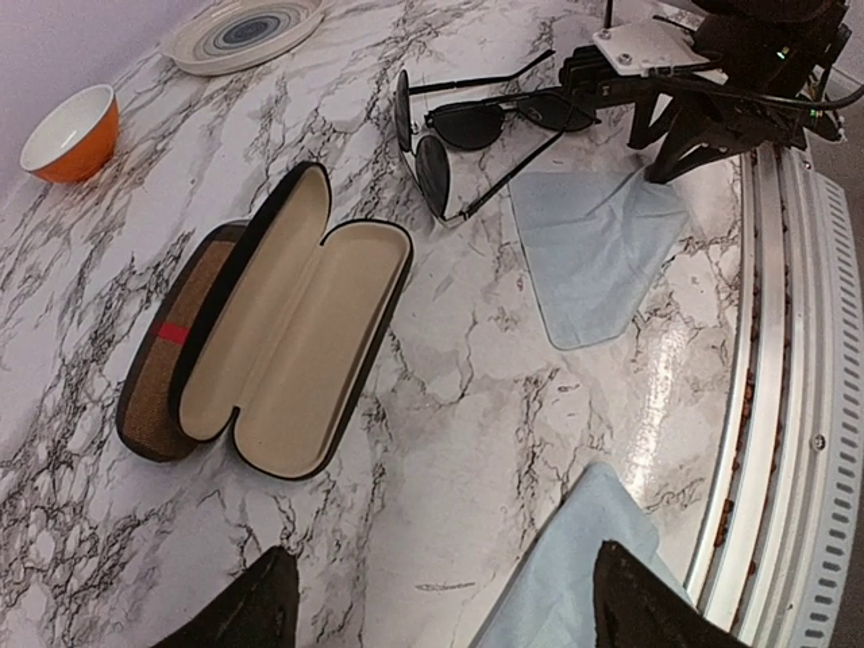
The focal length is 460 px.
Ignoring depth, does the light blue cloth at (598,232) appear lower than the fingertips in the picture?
No.

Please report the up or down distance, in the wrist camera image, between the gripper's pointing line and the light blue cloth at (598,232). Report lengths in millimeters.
Up by 28 millimetres.

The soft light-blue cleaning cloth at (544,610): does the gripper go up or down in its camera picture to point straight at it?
Down.

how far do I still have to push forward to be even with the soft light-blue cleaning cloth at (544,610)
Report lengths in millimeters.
57 millimetres.

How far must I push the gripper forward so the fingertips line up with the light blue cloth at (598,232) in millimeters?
227 millimetres.

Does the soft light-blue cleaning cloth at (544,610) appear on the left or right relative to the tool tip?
Right.

